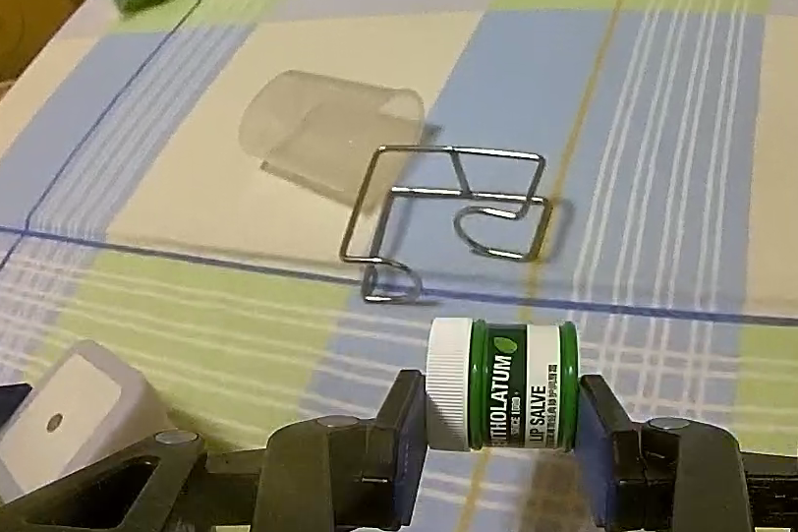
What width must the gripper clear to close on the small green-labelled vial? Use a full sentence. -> Width-wise, the small green-labelled vial comes in at 2.8 centimetres.
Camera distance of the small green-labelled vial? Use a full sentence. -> Relative to the camera, the small green-labelled vial sits at a depth of 13.7 centimetres.
